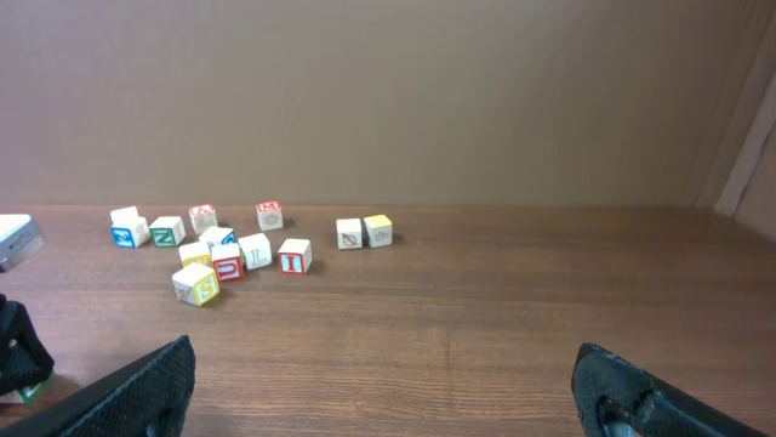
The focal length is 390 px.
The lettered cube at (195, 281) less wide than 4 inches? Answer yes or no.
Yes.
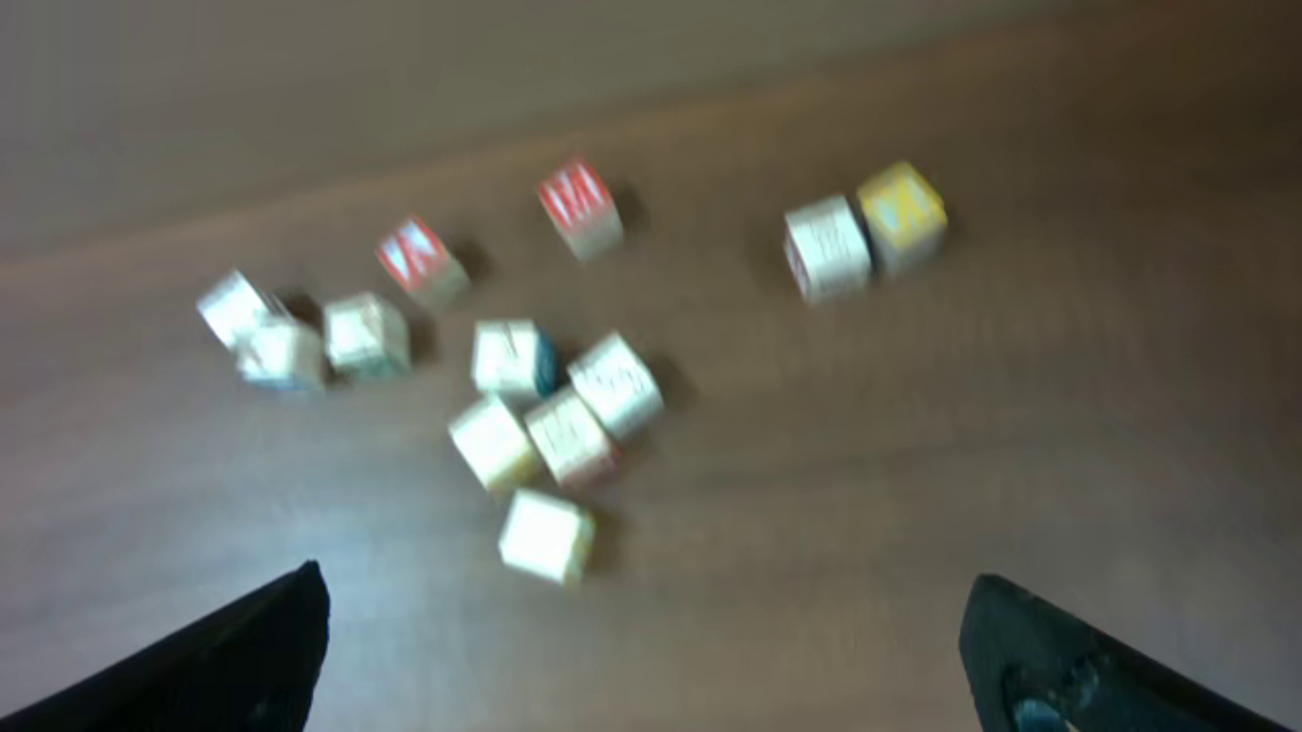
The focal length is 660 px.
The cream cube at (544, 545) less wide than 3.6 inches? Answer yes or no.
Yes.
